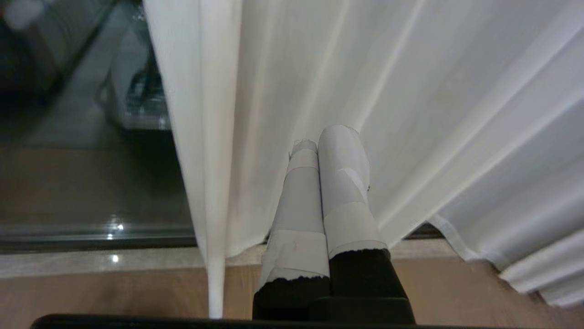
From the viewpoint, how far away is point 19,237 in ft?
3.416

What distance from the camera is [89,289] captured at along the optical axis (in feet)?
3.366

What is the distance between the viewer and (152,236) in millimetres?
1135

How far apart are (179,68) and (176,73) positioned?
0.037 ft

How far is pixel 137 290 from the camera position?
104.7 cm

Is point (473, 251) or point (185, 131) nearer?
point (185, 131)

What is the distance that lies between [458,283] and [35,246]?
1.716 meters

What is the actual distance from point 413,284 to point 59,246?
140.6 centimetres

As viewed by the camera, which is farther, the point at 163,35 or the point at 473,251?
the point at 473,251

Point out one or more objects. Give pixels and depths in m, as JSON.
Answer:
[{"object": "pale stone threshold strip", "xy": [100, 262], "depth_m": 1.082}, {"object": "light brown wooden floor", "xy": [91, 288], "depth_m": 1.029}]

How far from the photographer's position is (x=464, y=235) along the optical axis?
1278mm

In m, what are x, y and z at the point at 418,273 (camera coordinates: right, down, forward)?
(0.546, 0.461, 1.277)

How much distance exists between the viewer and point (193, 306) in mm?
1042

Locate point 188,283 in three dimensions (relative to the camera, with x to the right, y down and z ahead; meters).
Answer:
(-0.395, 0.430, 1.084)

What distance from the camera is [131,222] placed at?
110.4 cm

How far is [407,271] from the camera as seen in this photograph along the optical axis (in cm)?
127.5

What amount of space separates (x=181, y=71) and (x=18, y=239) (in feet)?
3.660
